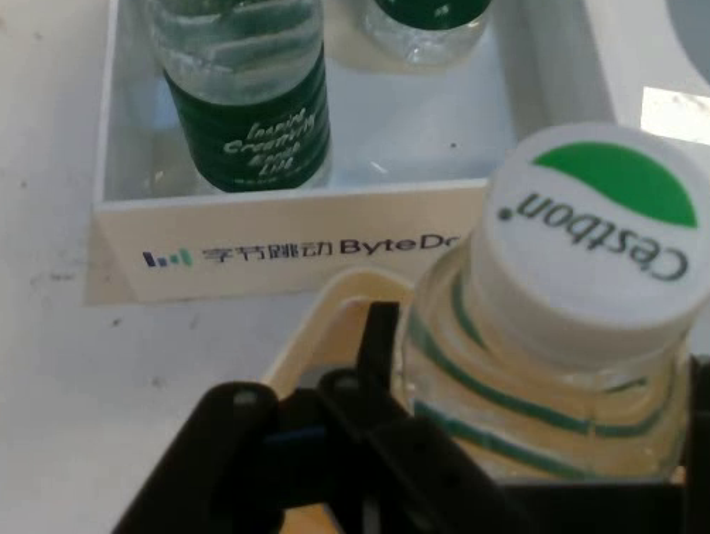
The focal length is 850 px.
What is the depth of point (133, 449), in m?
0.336
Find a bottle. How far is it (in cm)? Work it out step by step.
Pixel: (235, 3)
Opposite edges: (151, 26), (321, 14)
Span in pixels = √((321 − 151)² + (26 − 14)²) = 170 px
True span ≈ 5.7 cm
Depth = focal length × true span ÷ span in pixels = 850 × 5.7 ÷ 170 = 28.5 cm
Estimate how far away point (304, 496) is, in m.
0.132
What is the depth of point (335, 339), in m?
0.355
